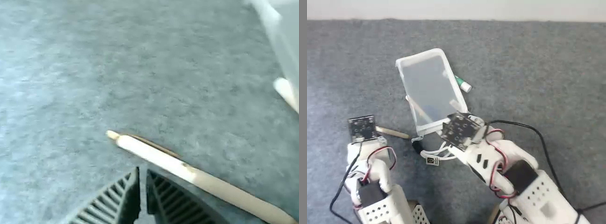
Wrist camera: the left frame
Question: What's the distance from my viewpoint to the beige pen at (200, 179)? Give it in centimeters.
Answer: 16.8 centimeters

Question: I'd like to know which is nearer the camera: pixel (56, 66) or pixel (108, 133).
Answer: pixel (108, 133)

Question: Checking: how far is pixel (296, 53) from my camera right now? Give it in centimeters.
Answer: 20.5 centimeters

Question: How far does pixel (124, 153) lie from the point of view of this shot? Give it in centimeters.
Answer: 20.0 centimeters

